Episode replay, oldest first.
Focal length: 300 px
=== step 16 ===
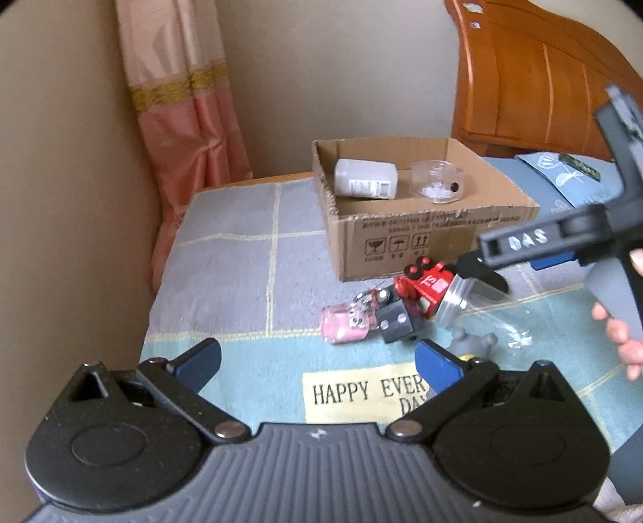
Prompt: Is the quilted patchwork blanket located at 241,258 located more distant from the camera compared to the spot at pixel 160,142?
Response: no

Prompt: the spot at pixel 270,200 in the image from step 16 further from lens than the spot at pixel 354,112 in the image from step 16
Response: no

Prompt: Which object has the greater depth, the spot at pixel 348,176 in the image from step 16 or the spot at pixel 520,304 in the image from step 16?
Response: the spot at pixel 348,176 in the image from step 16

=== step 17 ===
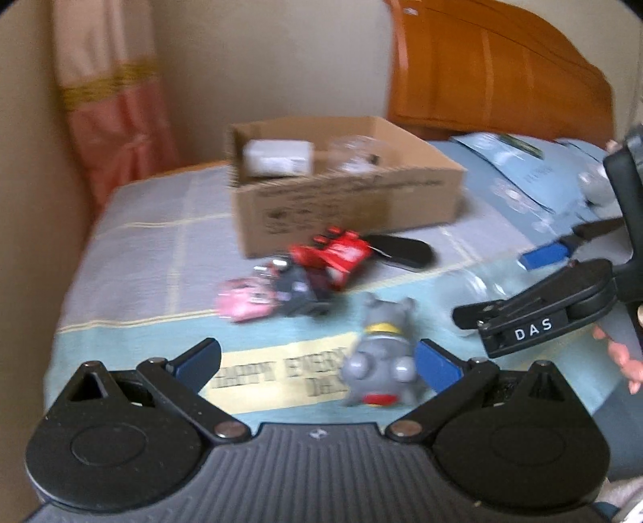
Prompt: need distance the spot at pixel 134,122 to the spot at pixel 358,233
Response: 56 centimeters

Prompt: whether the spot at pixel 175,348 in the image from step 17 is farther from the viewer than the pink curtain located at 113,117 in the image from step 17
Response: no

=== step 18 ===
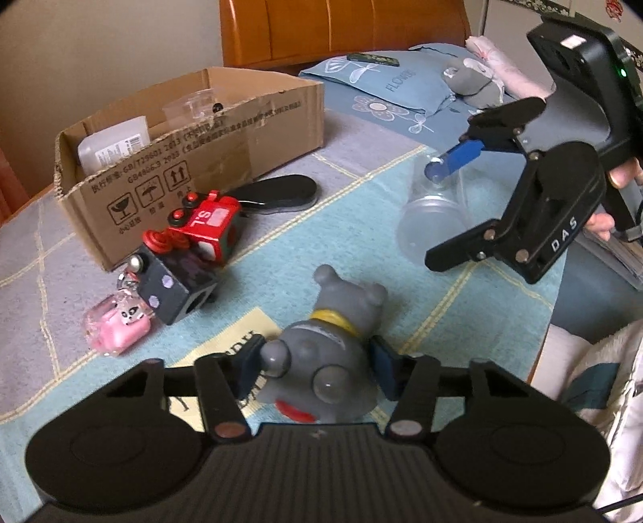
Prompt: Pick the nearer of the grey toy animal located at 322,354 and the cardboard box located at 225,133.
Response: the grey toy animal

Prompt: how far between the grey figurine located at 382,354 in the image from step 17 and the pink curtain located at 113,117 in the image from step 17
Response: 67 centimeters

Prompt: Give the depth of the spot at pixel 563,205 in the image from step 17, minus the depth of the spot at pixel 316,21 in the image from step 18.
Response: -14 centimeters

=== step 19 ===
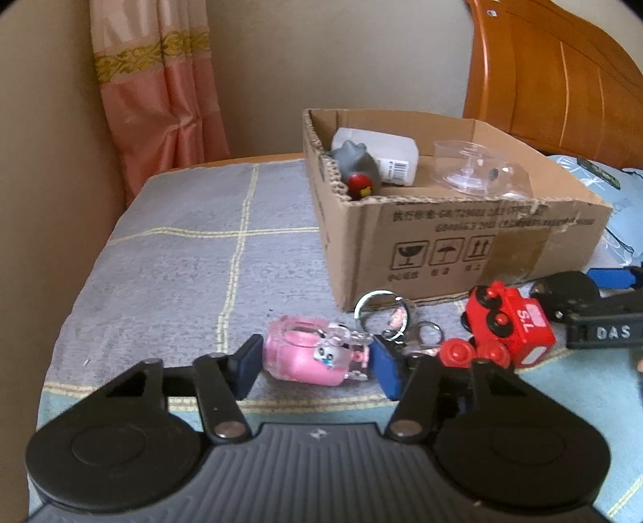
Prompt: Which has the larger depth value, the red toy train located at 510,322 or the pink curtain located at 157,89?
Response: the pink curtain

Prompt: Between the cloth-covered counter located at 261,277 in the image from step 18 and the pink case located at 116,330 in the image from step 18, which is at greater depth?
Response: the cloth-covered counter

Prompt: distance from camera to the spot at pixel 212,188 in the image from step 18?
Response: 23 centimeters

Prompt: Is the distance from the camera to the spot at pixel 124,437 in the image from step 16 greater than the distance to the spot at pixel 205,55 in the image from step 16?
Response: no

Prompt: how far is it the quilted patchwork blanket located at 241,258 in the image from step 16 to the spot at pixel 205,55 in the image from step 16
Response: 52 centimeters

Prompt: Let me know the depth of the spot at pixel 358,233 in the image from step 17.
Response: 30 centimeters

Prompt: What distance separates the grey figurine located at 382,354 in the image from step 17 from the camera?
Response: 17 centimeters

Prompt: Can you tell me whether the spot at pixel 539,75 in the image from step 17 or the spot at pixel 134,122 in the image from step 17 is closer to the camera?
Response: the spot at pixel 134,122 in the image from step 17

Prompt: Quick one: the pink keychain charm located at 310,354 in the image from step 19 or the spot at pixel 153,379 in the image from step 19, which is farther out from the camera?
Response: the pink keychain charm located at 310,354 in the image from step 19

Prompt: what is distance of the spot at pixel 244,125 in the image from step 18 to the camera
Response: 22 centimeters

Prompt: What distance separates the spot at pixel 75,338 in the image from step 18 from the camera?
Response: 16 centimeters

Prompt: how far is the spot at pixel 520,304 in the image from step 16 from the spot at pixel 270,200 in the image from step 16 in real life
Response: 37 centimeters

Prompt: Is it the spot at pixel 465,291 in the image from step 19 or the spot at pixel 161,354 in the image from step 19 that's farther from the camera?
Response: the spot at pixel 465,291 in the image from step 19

